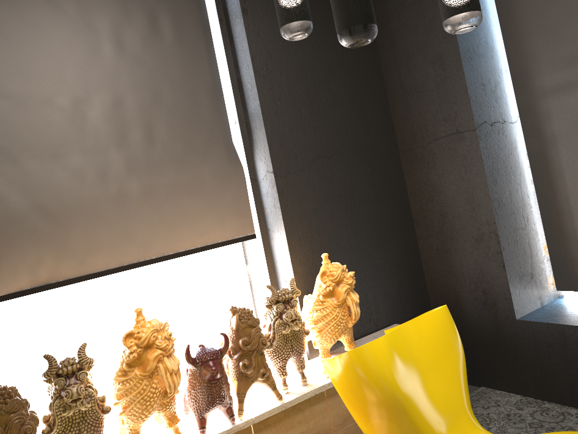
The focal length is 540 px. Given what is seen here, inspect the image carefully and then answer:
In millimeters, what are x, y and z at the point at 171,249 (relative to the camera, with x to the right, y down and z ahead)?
(-684, 189, 3176)

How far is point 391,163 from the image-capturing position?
3891 millimetres

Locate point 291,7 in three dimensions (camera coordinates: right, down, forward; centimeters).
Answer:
(1, -75, 189)

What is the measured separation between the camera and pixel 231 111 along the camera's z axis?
11.6 ft

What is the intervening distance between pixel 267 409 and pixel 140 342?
778 millimetres

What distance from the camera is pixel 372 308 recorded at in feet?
12.1

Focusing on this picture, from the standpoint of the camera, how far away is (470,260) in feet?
11.9

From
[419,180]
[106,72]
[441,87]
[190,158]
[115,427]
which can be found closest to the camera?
[115,427]

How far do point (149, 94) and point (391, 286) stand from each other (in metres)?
2.06

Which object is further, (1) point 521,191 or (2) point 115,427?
(1) point 521,191

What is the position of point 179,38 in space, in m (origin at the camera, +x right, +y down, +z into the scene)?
(-0.68, -1.11, 3.28)

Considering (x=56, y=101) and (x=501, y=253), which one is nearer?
(x=56, y=101)

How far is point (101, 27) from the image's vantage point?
3020 millimetres

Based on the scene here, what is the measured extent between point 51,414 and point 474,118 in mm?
2789

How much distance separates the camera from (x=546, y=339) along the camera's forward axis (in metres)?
3.29

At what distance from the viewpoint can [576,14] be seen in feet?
10.3

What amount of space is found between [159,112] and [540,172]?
247 centimetres

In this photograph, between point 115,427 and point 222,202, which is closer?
point 115,427

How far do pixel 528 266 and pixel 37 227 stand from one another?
9.70 ft

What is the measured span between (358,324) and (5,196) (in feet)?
7.36

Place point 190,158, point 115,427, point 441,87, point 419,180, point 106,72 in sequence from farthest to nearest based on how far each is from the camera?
point 419,180 → point 441,87 → point 190,158 → point 106,72 → point 115,427

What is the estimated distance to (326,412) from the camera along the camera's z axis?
2.95m

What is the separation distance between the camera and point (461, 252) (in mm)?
3670
